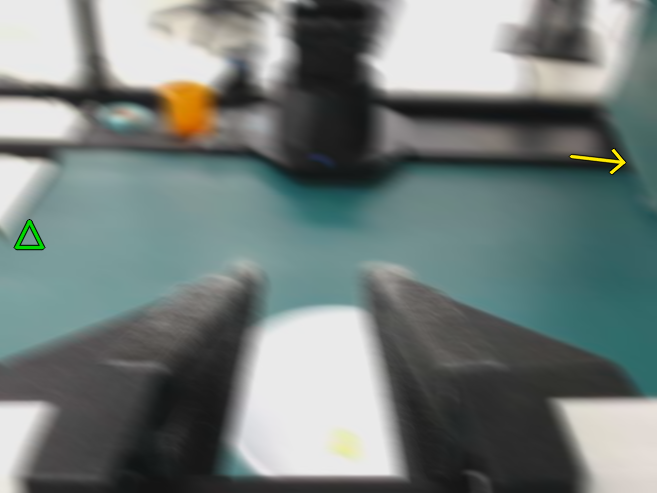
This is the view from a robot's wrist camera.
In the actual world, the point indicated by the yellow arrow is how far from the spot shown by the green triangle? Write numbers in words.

sixty-seven centimetres

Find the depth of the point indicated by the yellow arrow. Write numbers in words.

eighty centimetres

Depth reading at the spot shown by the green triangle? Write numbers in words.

sixty-four centimetres

